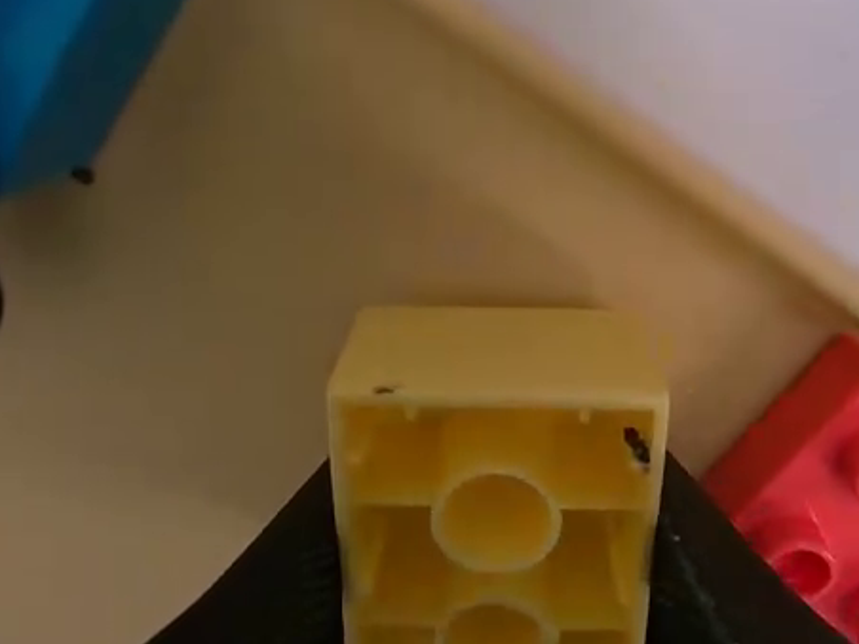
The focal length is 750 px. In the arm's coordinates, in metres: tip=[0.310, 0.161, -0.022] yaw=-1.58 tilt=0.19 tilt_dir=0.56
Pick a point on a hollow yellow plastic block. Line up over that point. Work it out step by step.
Hollow yellow plastic block: at (498, 359)
Spot straight below the gripper: (495, 487)
Error right in the image ≈ 0.002 m
Error up in the image ≈ 0.024 m
Image right, in the arm's axes = (cos(yaw), sin(yaw)) = (cos(-1.58), sin(-1.58)) = (-0.009, -1.000)
Image up, in the arm's axes = (-sin(yaw), cos(yaw)) = (1.000, -0.009)
Move = error right × image right + error up × image up = 0.002 × (-0.009, -1.000) + 0.024 × (1.000, -0.009) = (0.024, -0.002) m
New position = tip + move = (0.310, 0.161) + (0.024, -0.002) = (0.334, 0.159) m
Distance to move = √(0.024² + (-0.002)²) = 0.024 m
Already lined up (within 0.02 m)? 0.024 ≥ 0.02, so no
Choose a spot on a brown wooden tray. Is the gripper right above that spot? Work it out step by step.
Brown wooden tray: at (344, 175)
Spot straight below the gripper: (495, 487)
Error right in the image ≈ -0.018 m
Error up in the image ≈ 0.040 m
Image right, in the arm's axes = (cos(yaw), sin(yaw)) = (cos(-1.58), sin(-1.58)) = (-0.009, -1.000)
Image up, in the arm's axes = (-sin(yaw), cos(yaw)) = (1.000, -0.009)
Move = error right × image right + error up × image up = -0.018 × (-0.009, -1.000) + 0.040 × (1.000, -0.009) = (0.040, 0.018) m
New position = tip + move = (0.310, 0.161) + (0.040, 0.018) = (0.350, 0.179) m
Distance to move = √(0.040² + 0.018²) = 0.044 m
Lined up (within 0.02 m)? 0.044 ≥ 0.02, so no
